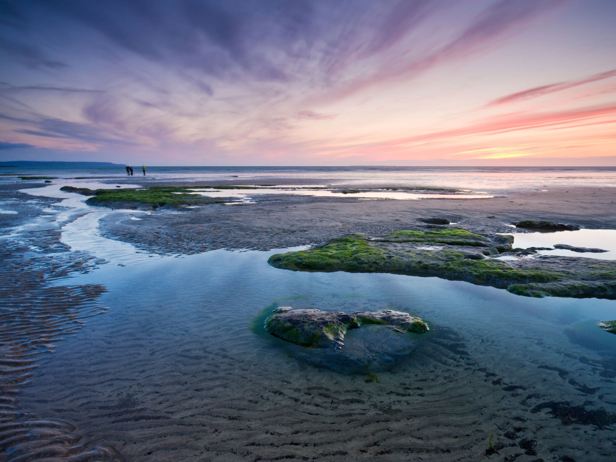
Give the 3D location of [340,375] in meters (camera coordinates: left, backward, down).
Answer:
(-0.55, -5.15, 2.41)

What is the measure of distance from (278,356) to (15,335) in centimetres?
536

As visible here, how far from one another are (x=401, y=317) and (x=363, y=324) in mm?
903

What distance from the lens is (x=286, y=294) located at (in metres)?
8.50

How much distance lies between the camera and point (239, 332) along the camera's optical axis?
6488mm

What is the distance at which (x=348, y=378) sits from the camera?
5062 millimetres

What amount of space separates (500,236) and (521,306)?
683 cm

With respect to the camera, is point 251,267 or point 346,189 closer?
point 251,267

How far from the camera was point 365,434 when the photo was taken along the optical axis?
3967 mm

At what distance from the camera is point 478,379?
5.05 m

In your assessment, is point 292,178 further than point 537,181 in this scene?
Yes

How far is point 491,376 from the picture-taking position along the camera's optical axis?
5141 mm

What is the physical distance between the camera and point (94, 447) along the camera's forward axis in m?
3.73

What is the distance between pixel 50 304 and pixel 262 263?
595 centimetres

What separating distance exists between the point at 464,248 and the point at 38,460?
1268 cm

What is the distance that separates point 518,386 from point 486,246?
347 inches

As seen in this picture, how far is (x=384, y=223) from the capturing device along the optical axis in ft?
58.8

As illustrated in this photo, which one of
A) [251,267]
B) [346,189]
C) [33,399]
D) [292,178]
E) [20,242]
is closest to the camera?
[33,399]

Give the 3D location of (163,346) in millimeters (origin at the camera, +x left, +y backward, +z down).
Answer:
(2770, -5926, 2227)

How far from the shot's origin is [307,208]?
23.9 m

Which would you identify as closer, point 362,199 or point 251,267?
point 251,267

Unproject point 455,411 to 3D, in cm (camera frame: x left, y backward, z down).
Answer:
(-210, -438, 255)

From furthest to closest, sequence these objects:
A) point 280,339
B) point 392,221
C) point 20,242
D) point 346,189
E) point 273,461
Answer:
point 346,189 > point 392,221 > point 20,242 > point 280,339 > point 273,461
